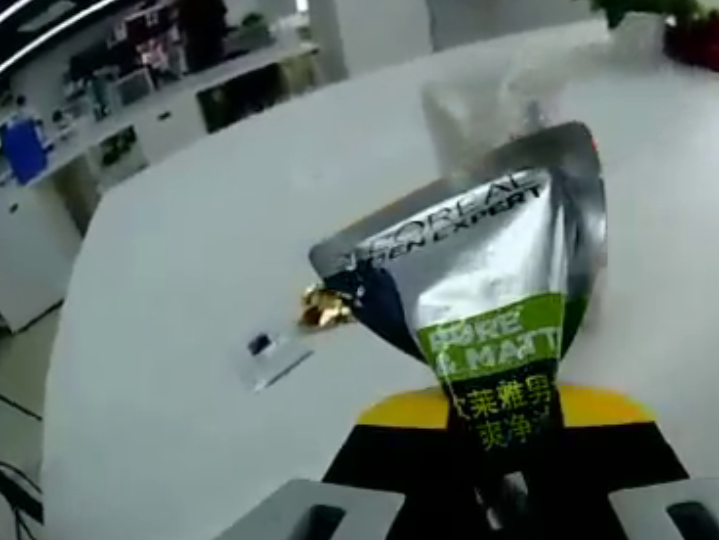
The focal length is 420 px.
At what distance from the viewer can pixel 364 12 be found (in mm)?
2360

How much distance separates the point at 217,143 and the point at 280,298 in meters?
0.671

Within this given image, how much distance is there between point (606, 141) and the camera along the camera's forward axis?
1.534 ft

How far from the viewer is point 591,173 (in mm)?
118

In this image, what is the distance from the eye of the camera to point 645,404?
0.208 metres

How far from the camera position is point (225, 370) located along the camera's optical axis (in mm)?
354

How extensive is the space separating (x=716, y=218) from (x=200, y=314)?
54.7 centimetres

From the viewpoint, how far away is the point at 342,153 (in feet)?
2.140

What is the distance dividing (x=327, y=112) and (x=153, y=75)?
3.049 metres

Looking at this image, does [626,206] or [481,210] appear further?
[626,206]

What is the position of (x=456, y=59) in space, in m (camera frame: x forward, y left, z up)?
(1.026, -0.245, 0.583)

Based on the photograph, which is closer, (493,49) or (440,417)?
(440,417)

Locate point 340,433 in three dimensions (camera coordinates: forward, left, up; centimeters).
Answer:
(27.5, 1.9, -11.3)

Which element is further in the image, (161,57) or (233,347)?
(161,57)

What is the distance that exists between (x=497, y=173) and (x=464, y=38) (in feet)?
11.363

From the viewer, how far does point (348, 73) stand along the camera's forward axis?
100.99 inches

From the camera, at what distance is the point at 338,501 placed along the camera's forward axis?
0.066 meters

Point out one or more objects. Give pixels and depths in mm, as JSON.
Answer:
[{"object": "white round table", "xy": [176, 374], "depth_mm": 367}, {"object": "small white card", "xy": [276, 355], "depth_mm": 349}]
